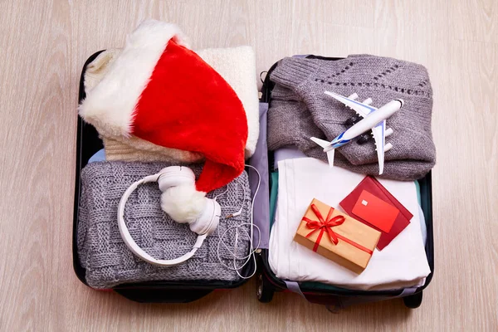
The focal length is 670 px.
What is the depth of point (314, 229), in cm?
131.2
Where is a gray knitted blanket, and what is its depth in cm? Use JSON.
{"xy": [150, 228], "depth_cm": 130.8}
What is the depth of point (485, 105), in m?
1.633
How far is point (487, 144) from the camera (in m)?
1.617
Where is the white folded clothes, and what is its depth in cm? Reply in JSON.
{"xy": [330, 192], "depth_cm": 137.0}
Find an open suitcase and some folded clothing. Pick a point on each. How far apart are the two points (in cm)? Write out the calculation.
Open suitcase: pixel (261, 255), depth: about 137.6 cm
Folded clothing: pixel (225, 65), depth: about 138.4 cm
Difference in the image plane: about 39.6 cm
Depth difference = 138.4 - 137.6 = 0.8 cm
Distance = sqrt(difference in the image plane^2 + depth difference^2) = sqrt(39.6^2 + 0.8^2) = 39.6 cm
